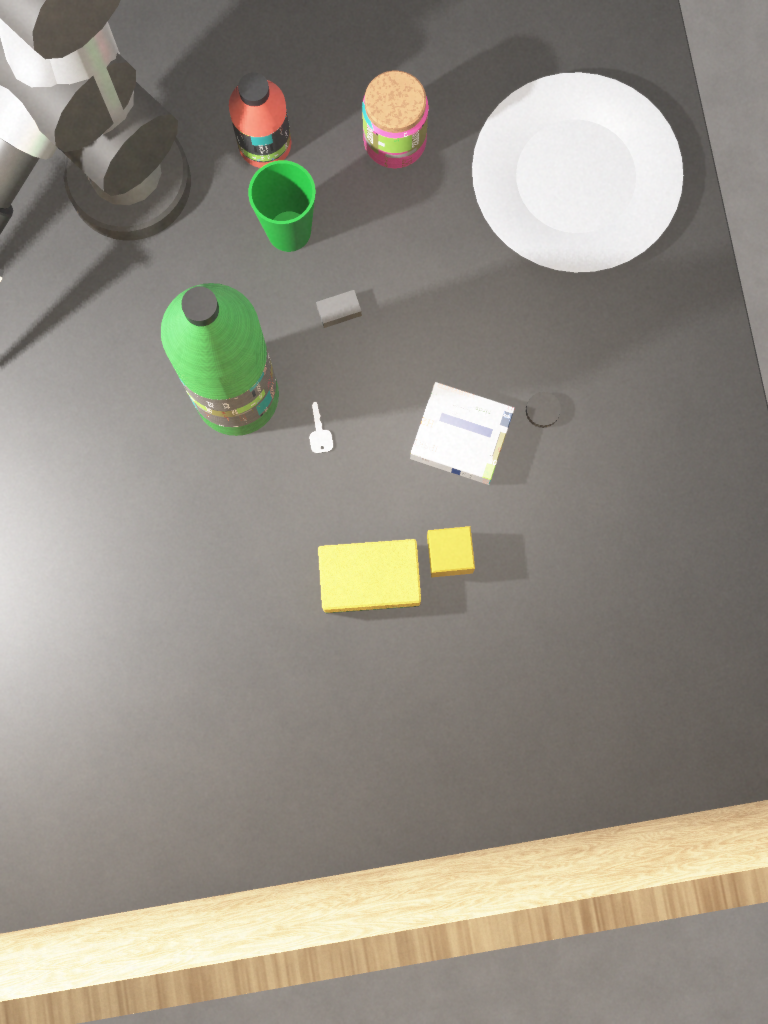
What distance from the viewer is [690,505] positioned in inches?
60.35

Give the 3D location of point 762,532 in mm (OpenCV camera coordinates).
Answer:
(388, 21, 1528)

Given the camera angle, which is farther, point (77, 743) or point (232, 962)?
point (77, 743)

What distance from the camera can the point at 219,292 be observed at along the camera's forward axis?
1299 mm

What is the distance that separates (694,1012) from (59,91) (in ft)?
5.568

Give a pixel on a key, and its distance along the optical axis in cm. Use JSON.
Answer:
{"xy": [320, 435], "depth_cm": 154.3}

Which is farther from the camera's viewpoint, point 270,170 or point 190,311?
point 270,170

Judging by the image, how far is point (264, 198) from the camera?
152.8cm

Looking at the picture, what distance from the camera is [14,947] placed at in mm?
1265

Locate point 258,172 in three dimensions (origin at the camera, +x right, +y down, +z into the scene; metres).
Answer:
(-0.124, -0.337, 1.480)

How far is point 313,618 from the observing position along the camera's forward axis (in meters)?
1.515

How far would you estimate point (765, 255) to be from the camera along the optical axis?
2497 mm

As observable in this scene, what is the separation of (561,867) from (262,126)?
797 mm

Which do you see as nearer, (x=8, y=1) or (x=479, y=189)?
(x=8, y=1)

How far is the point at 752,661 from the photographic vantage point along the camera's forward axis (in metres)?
1.506

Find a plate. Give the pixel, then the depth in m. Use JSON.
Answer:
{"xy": [577, 172], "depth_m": 1.589}

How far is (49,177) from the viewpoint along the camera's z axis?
159.5 centimetres

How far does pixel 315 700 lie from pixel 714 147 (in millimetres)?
1451

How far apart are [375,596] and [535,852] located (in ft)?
0.999
